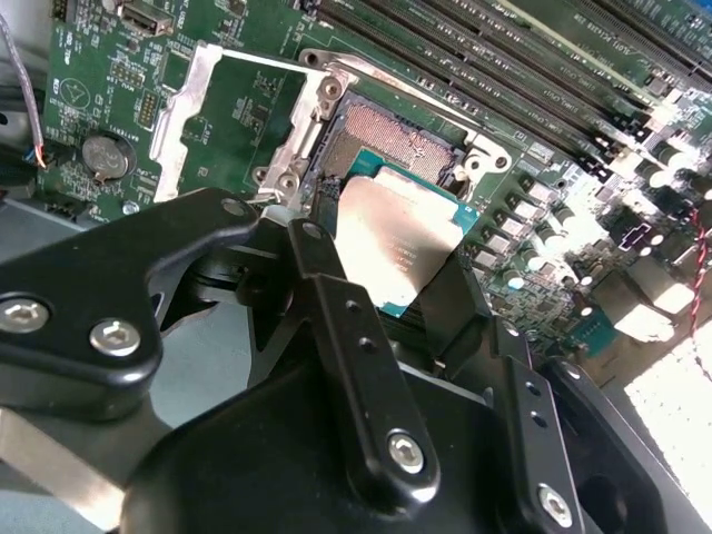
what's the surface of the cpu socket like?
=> it's covered in a fine grid of tiny coppery contacts.
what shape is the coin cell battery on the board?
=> it's round and flat, like a coin.
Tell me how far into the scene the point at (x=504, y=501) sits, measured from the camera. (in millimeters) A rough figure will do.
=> 69
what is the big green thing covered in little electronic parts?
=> a computer motherboard
